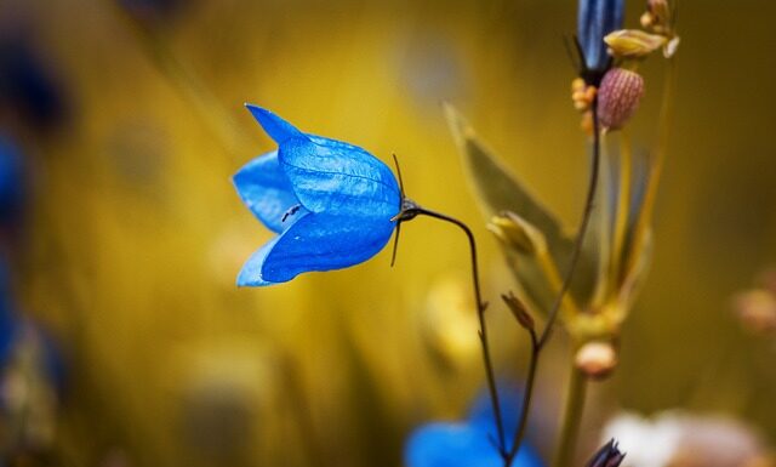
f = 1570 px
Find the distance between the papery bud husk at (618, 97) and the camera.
219mm
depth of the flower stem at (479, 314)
224mm
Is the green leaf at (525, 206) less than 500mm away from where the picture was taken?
yes
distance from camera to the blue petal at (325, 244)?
216mm
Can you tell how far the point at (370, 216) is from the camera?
221mm
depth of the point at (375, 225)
221mm
